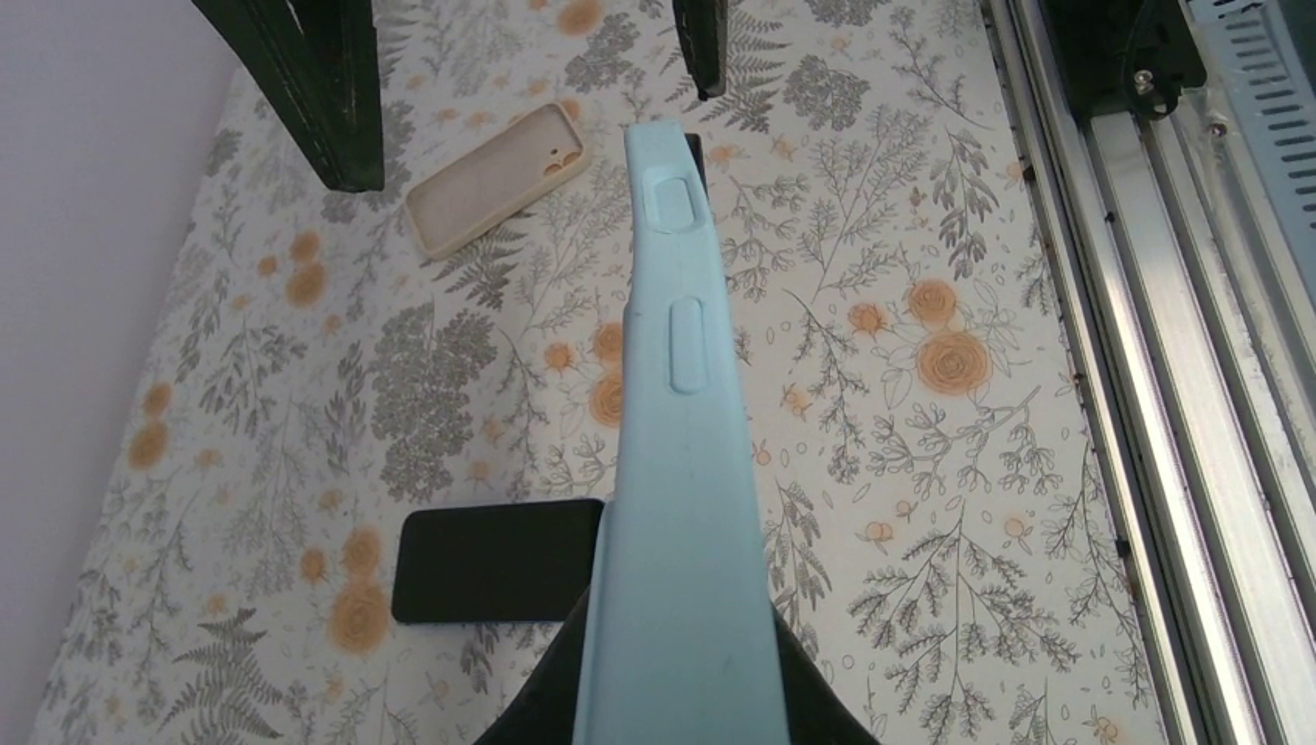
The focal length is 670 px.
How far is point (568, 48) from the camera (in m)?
0.570
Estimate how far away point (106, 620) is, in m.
0.491
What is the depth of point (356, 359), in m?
0.513
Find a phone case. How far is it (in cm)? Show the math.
Location: (528, 162)
Edges: (413, 231), (576, 128)
Apparent span = √((576 - 413)² + (231 - 128)²) = 193 px
Physical span ≈ 15.5 cm
Distance = focal length × physical span / apparent span = 670 × 15.5 / 193 = 53.8 cm
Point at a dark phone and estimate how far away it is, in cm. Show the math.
Location: (495, 562)
Edges: (497, 506), (499, 621)
Apparent span = √((499 - 497)² + (621 - 506)²) = 115 px
Physical span ≈ 6.9 cm
Distance = focal length × physical span / apparent span = 670 × 6.9 / 115 = 40.2 cm
